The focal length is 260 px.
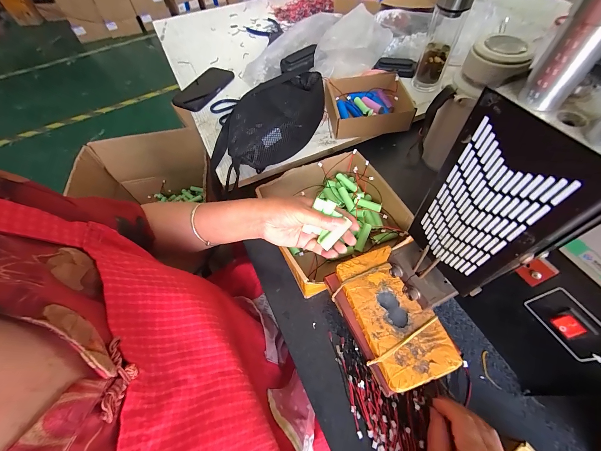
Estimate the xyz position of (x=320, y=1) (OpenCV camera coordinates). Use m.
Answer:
(0.070, -0.792, 0.936)

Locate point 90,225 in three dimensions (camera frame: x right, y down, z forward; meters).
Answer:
(-0.188, 0.000, 0.237)

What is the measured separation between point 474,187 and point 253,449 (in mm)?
268

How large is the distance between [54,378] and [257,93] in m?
0.51

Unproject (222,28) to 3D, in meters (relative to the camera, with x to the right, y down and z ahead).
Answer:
(-0.261, -0.656, 0.880)

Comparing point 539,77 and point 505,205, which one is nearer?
point 539,77

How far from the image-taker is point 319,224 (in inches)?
13.04

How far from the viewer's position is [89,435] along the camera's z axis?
0.468 feet

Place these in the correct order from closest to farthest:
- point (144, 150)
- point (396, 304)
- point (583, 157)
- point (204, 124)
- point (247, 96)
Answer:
point (583, 157)
point (396, 304)
point (247, 96)
point (204, 124)
point (144, 150)

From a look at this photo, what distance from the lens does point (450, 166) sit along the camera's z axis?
0.523 feet

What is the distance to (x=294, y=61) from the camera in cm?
62.4

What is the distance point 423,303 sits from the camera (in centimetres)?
22.2

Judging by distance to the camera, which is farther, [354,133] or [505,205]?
[354,133]

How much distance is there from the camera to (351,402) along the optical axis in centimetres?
33.8

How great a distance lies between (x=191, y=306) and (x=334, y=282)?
17.6cm

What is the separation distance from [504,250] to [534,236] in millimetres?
20

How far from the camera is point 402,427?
318mm

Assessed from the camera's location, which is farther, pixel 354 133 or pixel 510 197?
pixel 354 133

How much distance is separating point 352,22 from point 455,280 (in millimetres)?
623

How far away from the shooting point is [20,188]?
0.699 ft

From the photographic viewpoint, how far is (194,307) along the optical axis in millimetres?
255

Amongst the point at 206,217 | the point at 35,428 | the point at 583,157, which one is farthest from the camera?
the point at 206,217

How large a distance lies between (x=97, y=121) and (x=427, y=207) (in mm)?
2603
